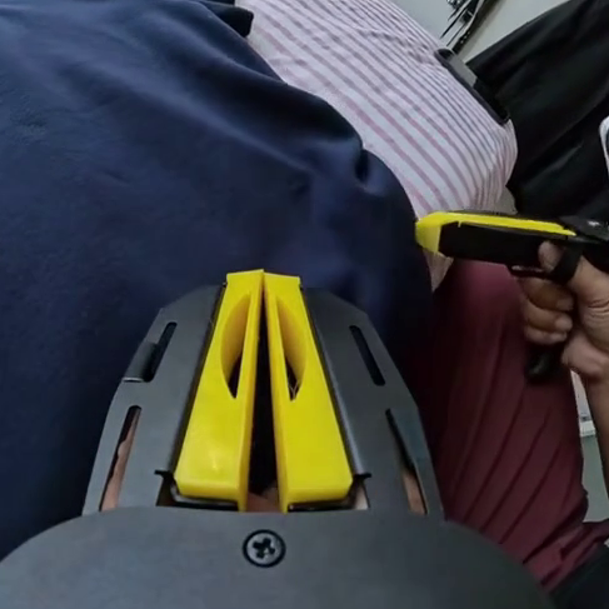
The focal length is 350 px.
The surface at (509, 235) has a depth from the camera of 7.8 inches.
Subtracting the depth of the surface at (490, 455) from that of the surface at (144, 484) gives -7.9 inches.
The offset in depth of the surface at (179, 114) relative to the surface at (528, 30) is -21.7 inches.
